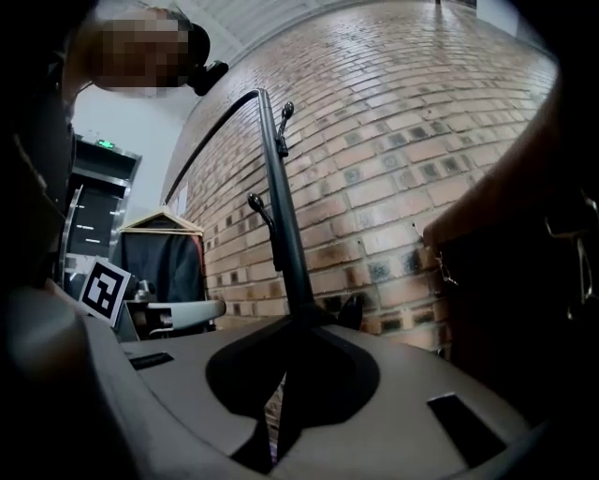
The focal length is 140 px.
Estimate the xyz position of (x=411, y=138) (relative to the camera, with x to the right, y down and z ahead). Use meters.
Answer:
(0.298, -0.274, 0.273)

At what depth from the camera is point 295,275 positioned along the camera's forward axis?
137mm

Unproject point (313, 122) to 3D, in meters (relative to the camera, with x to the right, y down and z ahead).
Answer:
(0.046, -0.430, 0.429)

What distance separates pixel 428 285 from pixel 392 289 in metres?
0.081

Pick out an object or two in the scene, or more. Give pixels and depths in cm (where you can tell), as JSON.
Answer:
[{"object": "dark brown bag", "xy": [510, 300]}, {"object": "pole", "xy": [284, 233], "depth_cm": 14.2}, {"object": "hanger", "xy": [162, 230]}]

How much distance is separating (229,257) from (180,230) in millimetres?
362

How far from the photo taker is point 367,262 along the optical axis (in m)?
0.308

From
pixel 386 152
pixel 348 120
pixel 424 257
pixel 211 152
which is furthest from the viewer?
pixel 211 152

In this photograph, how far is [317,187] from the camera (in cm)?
39.1

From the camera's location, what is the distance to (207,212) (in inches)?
27.15

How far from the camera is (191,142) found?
124.1cm

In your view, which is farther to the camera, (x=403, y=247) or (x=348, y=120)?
(x=348, y=120)

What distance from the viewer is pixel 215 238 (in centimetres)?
61.3

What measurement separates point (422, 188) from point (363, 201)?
0.147 metres

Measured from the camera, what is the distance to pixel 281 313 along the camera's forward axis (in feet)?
1.316

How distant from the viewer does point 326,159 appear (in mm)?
388

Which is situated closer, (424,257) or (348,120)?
(424,257)

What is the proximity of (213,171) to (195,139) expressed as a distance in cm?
108.3
